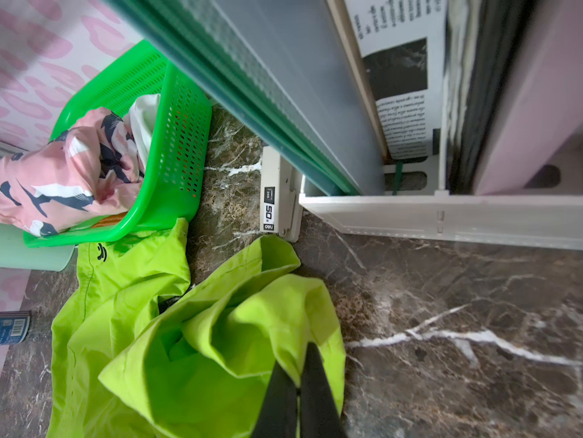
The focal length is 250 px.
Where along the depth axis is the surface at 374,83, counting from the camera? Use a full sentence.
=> The distance from the camera to the surface at 374,83 is 14.5 cm.
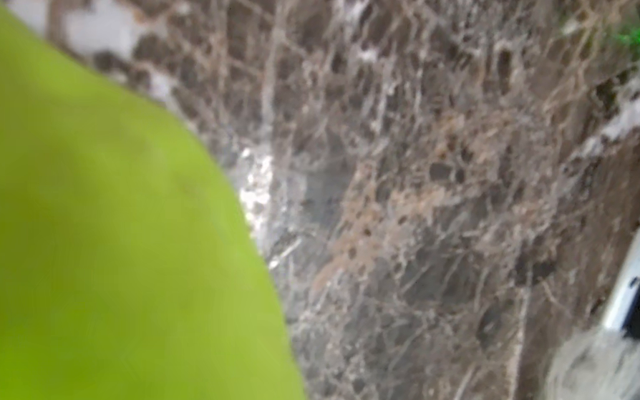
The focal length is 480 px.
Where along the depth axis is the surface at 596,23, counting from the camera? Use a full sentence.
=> The distance from the camera to the surface at 596,23 is 12.2 cm.
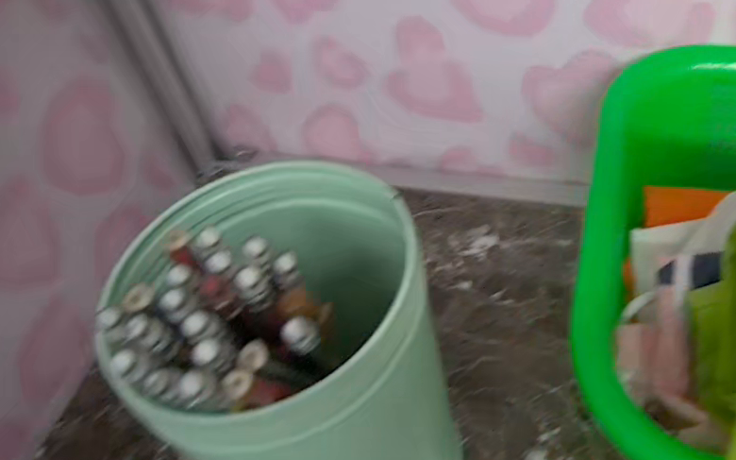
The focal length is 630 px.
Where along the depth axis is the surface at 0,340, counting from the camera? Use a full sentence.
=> The distance from the camera to the surface at 0,340 is 42.9 cm.
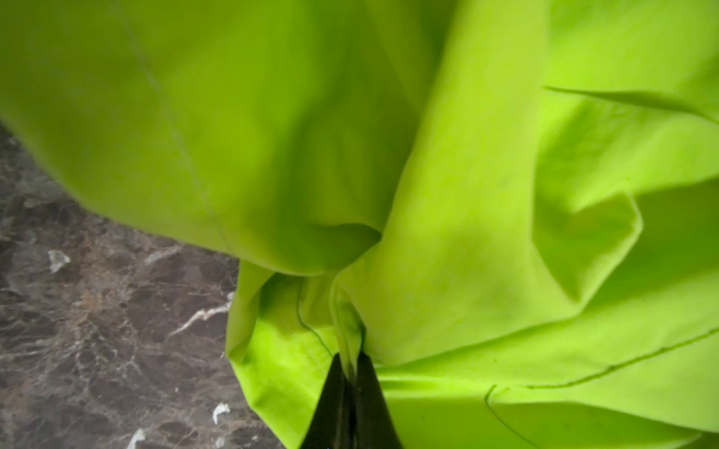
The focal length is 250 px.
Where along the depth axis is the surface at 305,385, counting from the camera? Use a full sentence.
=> The distance from the camera to the surface at 305,385 is 11.7 cm.
